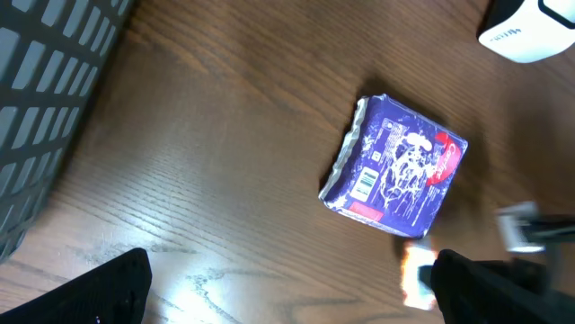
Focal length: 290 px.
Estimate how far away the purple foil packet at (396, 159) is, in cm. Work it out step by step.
Real size ≈ 12.4 cm
Edge pixels: (368, 223), (417, 114)
Apparent size = √((417 − 368)² + (223 − 114)²) = 120 px
Distance from the camera = focal length × real size ÷ apparent size = 290 × 12.4 ÷ 120 = 30.0 cm
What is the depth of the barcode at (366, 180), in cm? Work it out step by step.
Real size ≈ 3.3 cm
Edge pixels: (357, 198), (372, 169)
Apparent size = √((372 − 357)² + (198 − 169)²) = 33 px
Distance from the camera = focal length × real size ÷ apparent size = 290 × 3.3 ÷ 33 = 29.0 cm
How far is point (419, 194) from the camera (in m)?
0.312
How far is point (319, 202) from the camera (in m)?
0.348
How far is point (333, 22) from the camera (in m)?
0.323
